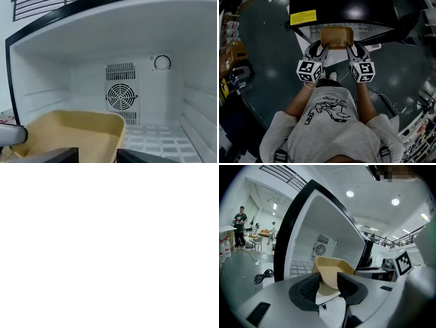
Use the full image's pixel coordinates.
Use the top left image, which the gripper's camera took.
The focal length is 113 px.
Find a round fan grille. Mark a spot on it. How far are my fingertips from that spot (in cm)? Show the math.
Where the fingertips would meet: pixel (90, 148), depth ≈ 10.7 cm
Round fan grille: pixel (120, 95), depth ≈ 33.0 cm
Forward = object depth - fingertip depth = 33.0 - 10.7 = 22.3 cm
Right of the fingertips ≈ 7.5 cm
Down from the fingertips ≈ -5.2 cm
Total distance = √(forward² + right² + down²) = √(22.3² + 7.5² + (-5.2)²) = 24.1 cm
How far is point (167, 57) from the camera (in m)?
0.270
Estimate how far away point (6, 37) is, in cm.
232.7
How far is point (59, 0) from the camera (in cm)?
230.6
